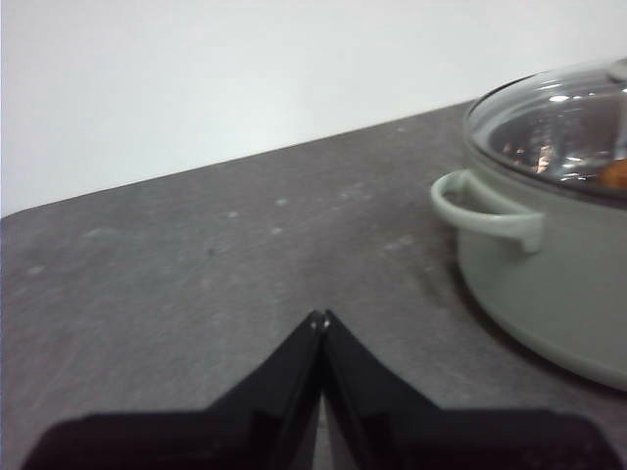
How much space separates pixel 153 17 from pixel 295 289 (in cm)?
45.9

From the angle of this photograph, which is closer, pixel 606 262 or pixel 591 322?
pixel 606 262

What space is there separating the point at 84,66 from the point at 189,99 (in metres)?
0.145

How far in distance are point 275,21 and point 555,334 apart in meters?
0.581

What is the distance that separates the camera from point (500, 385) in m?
0.292

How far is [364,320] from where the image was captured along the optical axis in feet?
1.198

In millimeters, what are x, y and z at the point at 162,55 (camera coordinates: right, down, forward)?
(-229, -260, 645)

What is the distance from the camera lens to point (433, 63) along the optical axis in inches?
29.10

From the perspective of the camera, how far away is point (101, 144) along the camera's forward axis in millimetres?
685

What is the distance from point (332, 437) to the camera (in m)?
0.106

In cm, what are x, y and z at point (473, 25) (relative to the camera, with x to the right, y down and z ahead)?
(24.7, -33.9, 72.2)

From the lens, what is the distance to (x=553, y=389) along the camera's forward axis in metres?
0.283

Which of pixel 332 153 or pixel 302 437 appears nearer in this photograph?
pixel 302 437

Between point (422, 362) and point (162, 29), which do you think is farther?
point (162, 29)

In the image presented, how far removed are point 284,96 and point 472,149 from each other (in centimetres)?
48.8

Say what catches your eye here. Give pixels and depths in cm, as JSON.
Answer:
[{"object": "pot", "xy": [558, 284], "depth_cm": 24.3}, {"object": "lid", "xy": [553, 122], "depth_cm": 36.2}]

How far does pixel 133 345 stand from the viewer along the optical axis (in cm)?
38.6

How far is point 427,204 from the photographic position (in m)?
0.507
